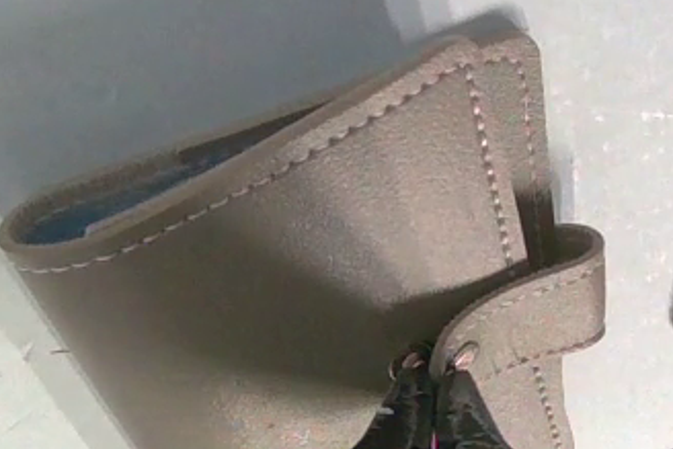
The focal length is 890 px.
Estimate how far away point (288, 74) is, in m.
0.127
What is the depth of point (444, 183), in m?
0.136
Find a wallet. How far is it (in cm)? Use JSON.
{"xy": [243, 267], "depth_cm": 12.5}
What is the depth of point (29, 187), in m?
0.119
